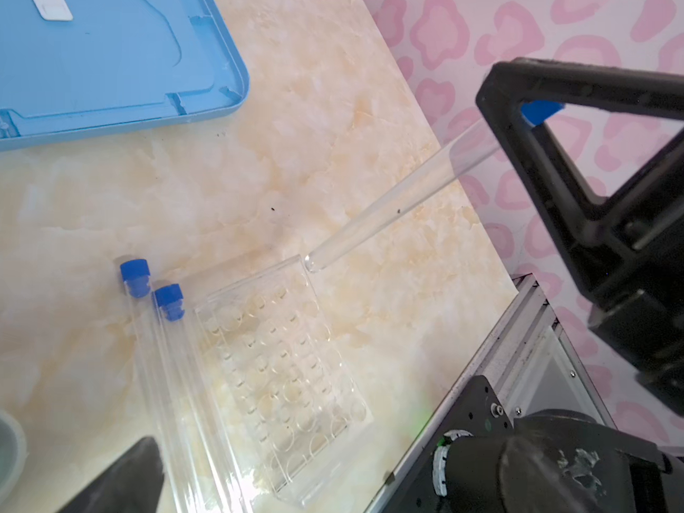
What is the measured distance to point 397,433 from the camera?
0.308 meters

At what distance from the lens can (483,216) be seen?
55.5 cm

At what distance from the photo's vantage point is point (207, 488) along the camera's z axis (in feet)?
0.700

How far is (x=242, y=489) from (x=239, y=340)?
0.088 metres

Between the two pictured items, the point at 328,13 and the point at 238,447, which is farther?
the point at 328,13

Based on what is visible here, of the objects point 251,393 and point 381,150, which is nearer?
point 251,393

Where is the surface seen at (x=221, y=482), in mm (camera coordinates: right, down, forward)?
(-75, 132, 219)

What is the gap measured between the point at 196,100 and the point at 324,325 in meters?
0.201

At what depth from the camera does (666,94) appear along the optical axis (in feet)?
0.318

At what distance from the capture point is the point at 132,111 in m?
0.248

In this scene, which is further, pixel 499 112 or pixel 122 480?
pixel 499 112

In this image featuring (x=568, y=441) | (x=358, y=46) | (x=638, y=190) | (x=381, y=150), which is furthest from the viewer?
(x=358, y=46)

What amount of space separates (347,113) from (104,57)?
0.232 metres

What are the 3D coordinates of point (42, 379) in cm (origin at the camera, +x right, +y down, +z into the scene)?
(-16.0, 6.1, 18.2)

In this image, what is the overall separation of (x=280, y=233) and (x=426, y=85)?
1.230ft

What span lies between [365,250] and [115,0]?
279 mm

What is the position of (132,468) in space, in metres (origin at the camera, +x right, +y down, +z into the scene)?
(-0.049, 0.046, 0.080)

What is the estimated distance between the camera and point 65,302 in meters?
0.198

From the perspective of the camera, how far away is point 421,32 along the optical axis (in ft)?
1.696

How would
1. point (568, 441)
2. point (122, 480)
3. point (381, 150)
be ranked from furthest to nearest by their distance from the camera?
point (381, 150)
point (568, 441)
point (122, 480)

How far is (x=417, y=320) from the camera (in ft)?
1.200

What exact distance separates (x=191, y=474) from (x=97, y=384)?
0.243ft

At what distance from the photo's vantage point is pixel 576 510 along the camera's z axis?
0.069m
